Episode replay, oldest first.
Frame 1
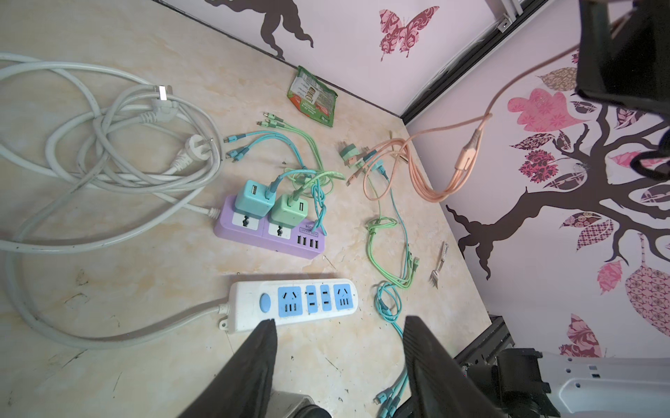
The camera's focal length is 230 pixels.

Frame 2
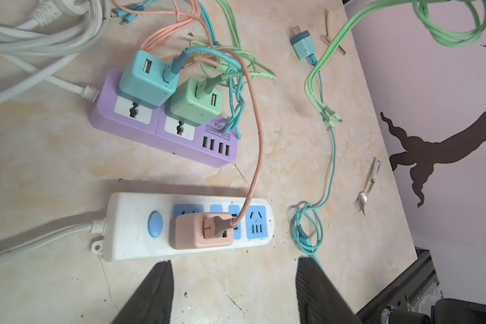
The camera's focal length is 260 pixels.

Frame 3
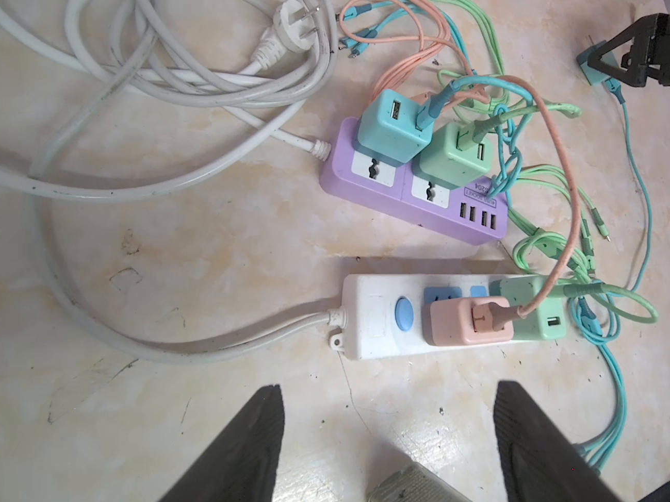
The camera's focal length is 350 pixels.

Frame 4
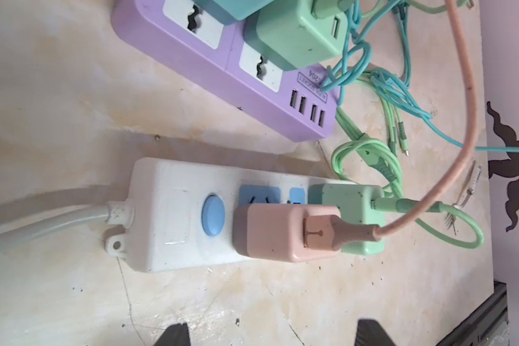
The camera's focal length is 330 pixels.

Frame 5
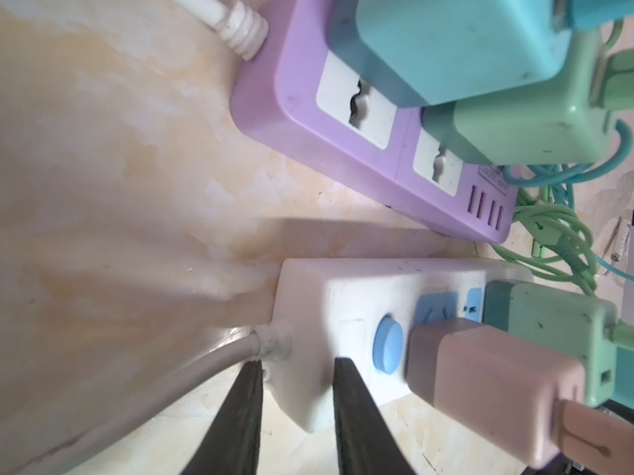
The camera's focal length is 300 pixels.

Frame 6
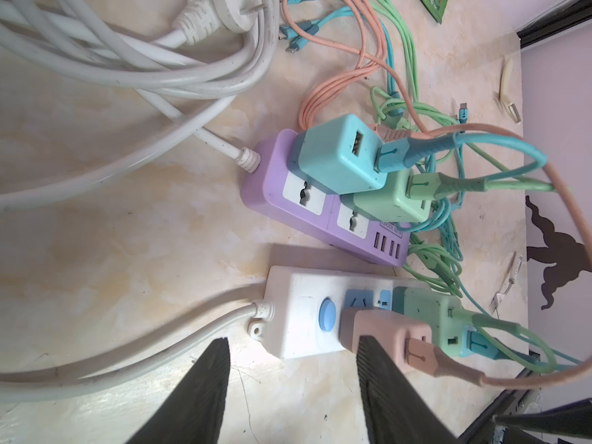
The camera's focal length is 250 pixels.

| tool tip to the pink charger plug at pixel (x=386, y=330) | 84 mm |
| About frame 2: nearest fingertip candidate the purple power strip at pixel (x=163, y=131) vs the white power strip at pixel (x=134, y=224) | the white power strip |
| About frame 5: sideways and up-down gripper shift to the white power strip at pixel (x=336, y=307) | 14 mm to the right, then 17 mm up |
